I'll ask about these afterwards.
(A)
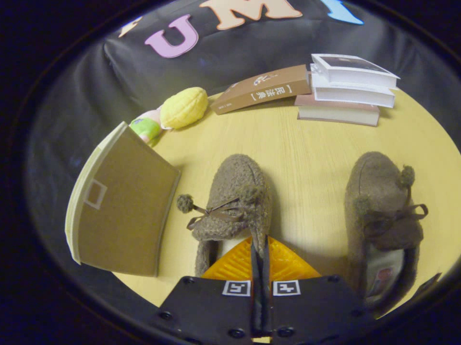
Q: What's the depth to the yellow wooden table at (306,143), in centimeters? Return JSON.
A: {"estimate_cm": 23.9}
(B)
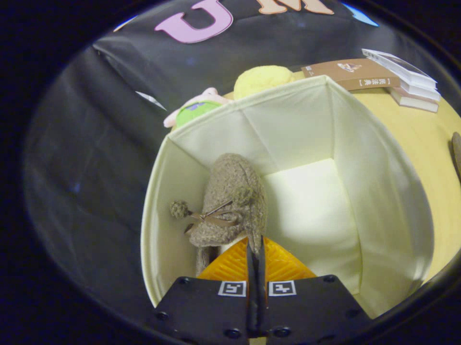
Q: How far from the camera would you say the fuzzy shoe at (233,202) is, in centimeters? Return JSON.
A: {"estimate_cm": 14.3}
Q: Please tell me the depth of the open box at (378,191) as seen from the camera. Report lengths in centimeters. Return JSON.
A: {"estimate_cm": 8.0}
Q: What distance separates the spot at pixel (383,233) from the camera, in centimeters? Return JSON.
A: {"estimate_cm": 7.2}
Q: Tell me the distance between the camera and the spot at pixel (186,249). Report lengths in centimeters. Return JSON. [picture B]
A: {"estimate_cm": 15.5}
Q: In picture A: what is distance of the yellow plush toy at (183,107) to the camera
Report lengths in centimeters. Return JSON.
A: {"estimate_cm": 40.3}
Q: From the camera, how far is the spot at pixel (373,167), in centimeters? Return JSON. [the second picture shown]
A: {"estimate_cm": 8.4}
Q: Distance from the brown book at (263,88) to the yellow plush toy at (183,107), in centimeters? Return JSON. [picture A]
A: {"estimate_cm": 22.8}
